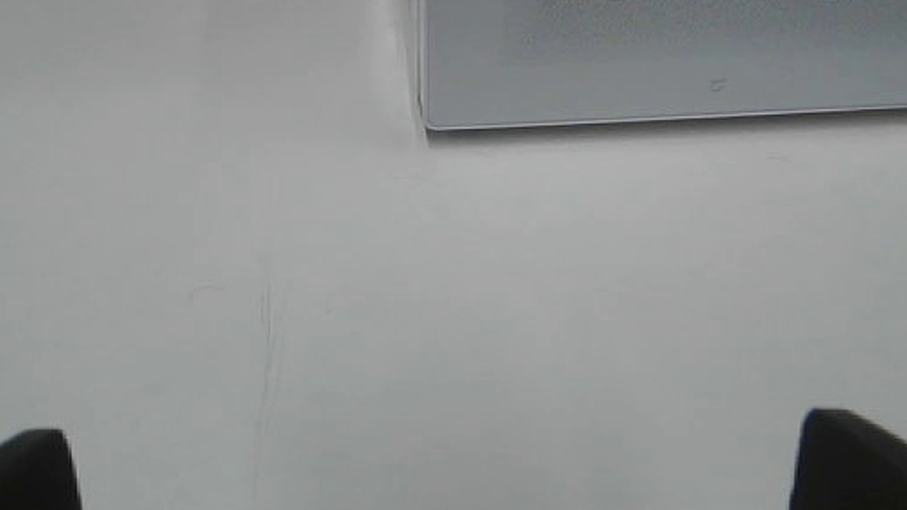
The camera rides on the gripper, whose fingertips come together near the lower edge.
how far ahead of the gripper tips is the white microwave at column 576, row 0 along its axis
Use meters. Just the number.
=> 0.373
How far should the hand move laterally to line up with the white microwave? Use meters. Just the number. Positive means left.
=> -0.072
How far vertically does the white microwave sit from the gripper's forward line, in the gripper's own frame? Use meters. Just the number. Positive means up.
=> 0.039
